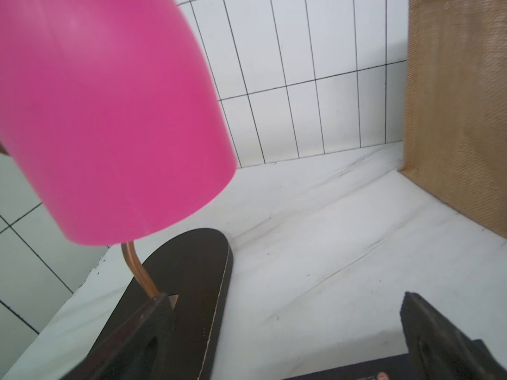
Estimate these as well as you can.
Query: displacement to the canvas bag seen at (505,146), fingertip origin, gripper axes
a: left 20.7 centimeters, up 0.7 centimeters and forward 14.3 centimeters
b: right 20.7 centimeters, up 0.7 centimeters and forward 14.3 centimeters
Result: b
